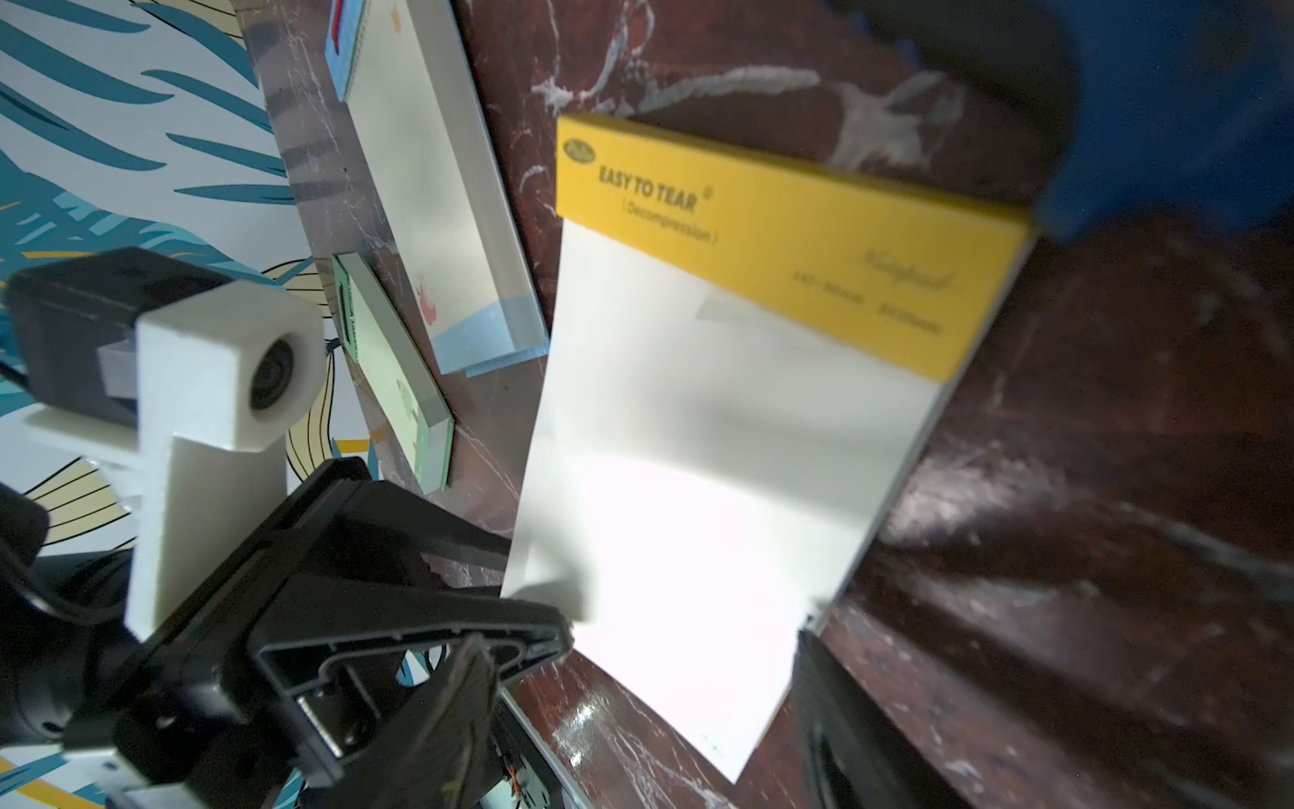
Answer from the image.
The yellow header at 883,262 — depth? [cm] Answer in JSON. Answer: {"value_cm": 7.0}
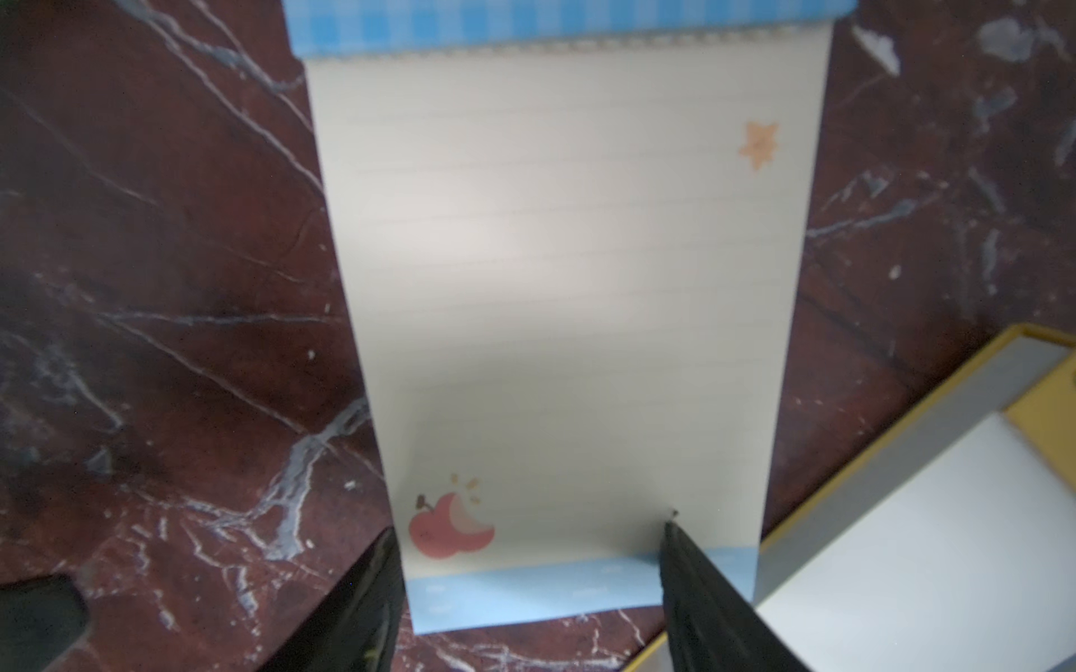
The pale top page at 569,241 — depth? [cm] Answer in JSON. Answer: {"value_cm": 7.5}
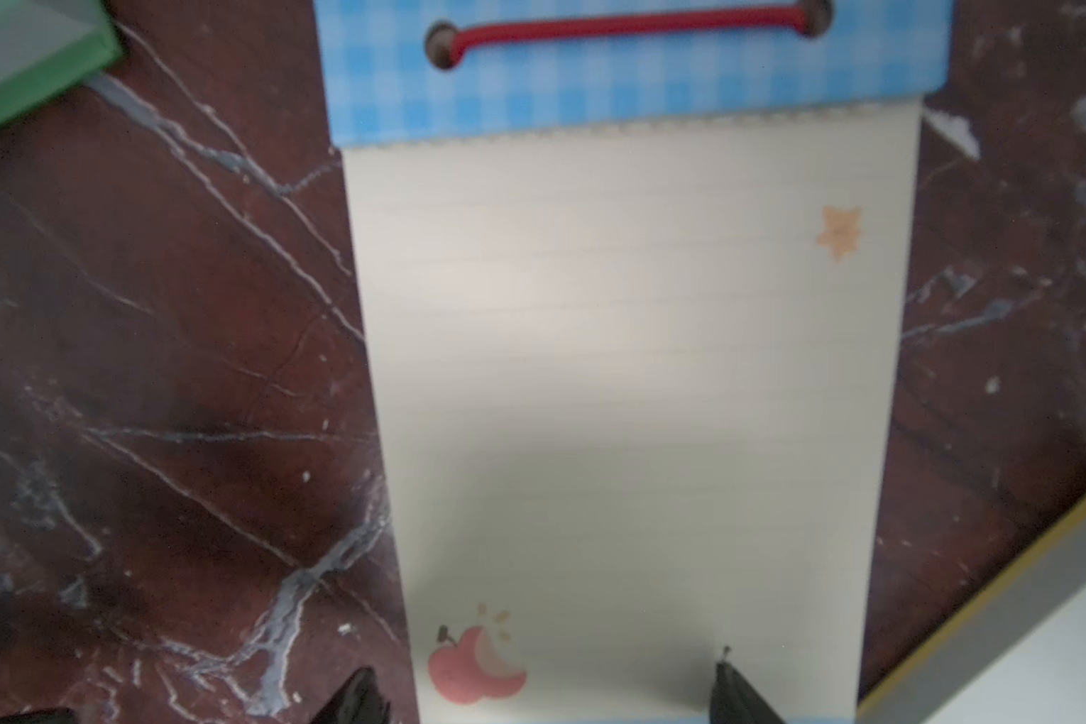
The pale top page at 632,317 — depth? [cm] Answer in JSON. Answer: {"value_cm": 8.3}
